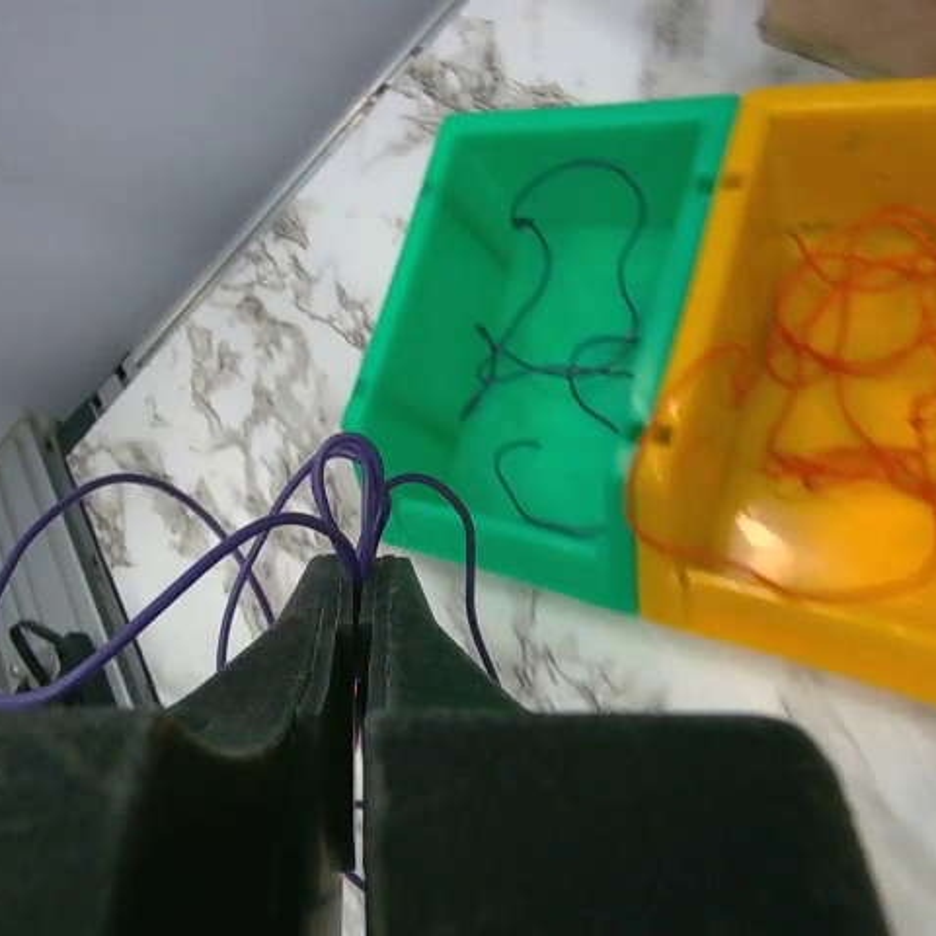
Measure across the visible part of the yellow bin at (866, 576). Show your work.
Actual span ≈ 18.4 cm
Opposite edges: (821, 88), (821, 665)
Span in pixels = 665 - 88 = 577 px
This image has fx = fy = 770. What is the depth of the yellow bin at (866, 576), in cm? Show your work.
Depth = focal length · actual span / span in pixels = 770 · 18.4 / 577 = 24.6 cm
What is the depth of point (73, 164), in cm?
46.6
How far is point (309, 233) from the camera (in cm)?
46.7
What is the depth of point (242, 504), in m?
0.437
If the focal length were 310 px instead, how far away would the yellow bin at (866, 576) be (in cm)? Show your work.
Depth = focal length · actual span / span in pixels = 310 · 18.4 / 577 = 9.9 cm
